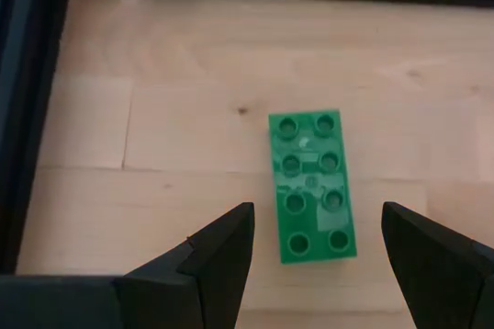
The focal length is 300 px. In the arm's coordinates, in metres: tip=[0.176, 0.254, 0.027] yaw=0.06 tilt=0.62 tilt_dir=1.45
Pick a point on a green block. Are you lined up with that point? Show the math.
Green block: at (308, 185)
Going straight down, the gripper lands at: (305, 222)
Error right in the picture: about 0.001 m
Error up in the picture: about 0.016 m
Picture right, in the arm's axes = (cos(yaw), sin(yaw)) = (cos(0.06), sin(0.06)) = (0.998, 0.060)
Picture up, in the arm's axes = (-sin(yaw), cos(yaw)) = (-0.060, 0.998)
Move = error right * picture right + error up * picture up = 0.001 * (0.998, 0.060) + 0.016 * (-0.060, 0.998) = (0.000, 0.016) m
New position = tip + move = (0.176, 0.254) + (0.000, 0.016) = (0.176, 0.270) m
Distance to move = sqrt(0.000^2 + 0.016^2) = 0.016 m
Lined up (within 0.02 m)? 0.016 < 0.02, so yes
